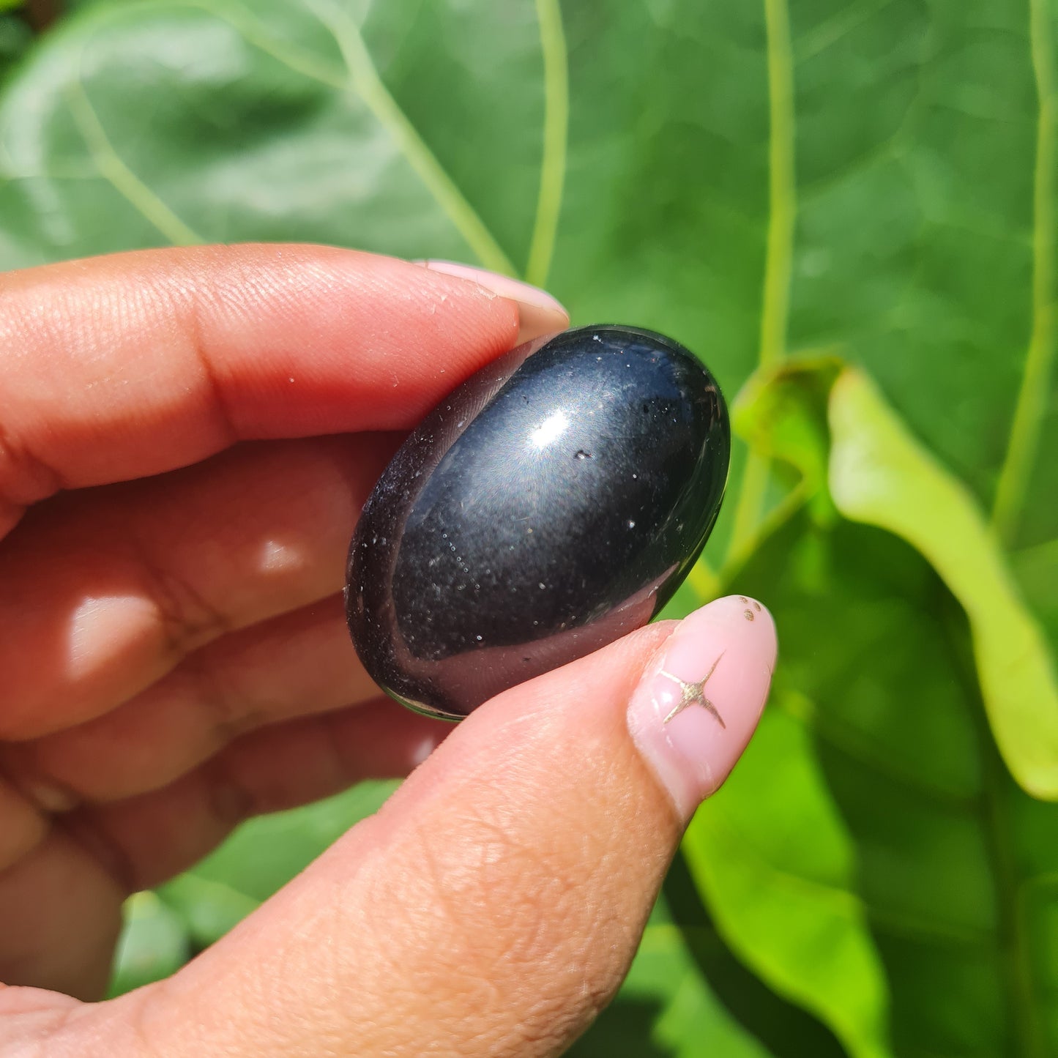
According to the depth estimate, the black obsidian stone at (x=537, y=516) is 101 millimeters from the camera.
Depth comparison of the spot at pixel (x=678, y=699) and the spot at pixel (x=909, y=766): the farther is the spot at pixel (x=909, y=766).
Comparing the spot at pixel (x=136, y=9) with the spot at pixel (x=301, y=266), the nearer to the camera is the spot at pixel (x=301, y=266).
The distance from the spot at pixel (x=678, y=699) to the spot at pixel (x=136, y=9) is 107 millimeters.
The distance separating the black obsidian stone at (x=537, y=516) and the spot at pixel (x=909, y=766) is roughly 47 millimeters.
